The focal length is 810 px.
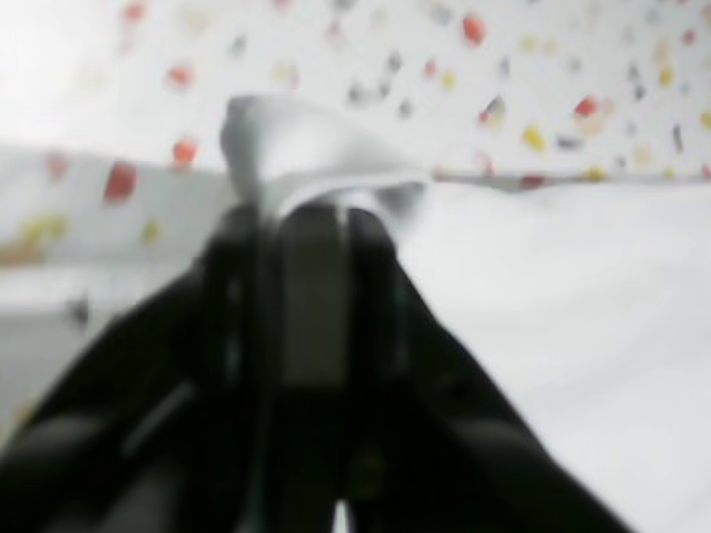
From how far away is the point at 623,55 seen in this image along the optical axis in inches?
15.11

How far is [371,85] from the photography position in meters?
0.298

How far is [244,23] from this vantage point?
27.5 cm

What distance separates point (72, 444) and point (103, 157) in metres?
0.175

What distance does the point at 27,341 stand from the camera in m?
0.207

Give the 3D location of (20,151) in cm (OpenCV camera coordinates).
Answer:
(-9.3, -3.2, 22.0)

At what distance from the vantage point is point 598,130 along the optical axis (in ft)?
1.179

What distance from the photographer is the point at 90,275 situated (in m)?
0.222

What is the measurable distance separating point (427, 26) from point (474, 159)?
0.055 m

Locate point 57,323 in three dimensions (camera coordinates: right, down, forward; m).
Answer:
(-0.081, 0.015, 0.213)

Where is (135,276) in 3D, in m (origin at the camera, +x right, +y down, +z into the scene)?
(-0.063, 0.003, 0.229)

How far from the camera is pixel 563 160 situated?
342 millimetres

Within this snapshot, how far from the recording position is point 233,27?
0.272 m

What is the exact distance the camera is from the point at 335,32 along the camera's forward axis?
0.295 m
